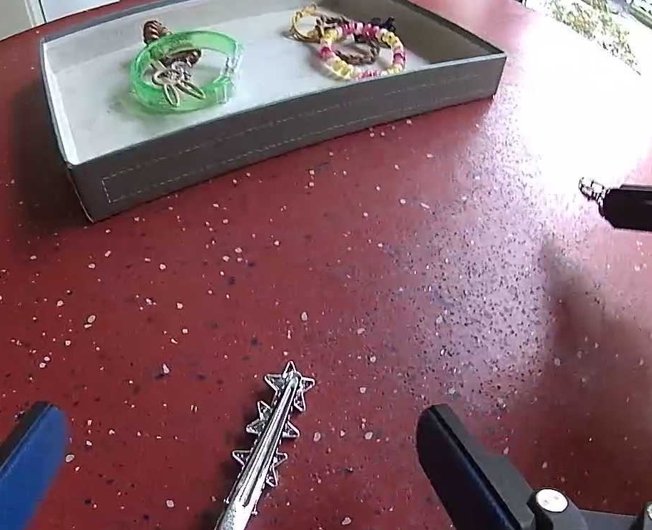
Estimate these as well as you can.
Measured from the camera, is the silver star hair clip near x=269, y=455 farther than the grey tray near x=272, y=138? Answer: No
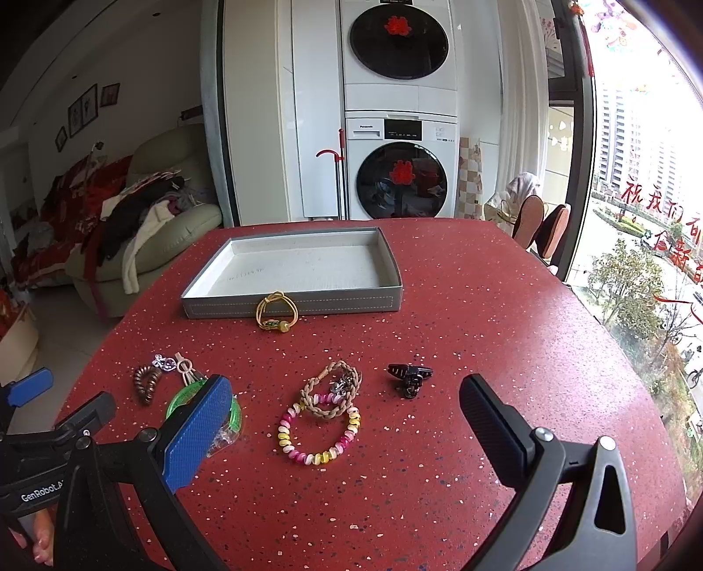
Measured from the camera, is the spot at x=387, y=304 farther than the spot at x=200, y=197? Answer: No
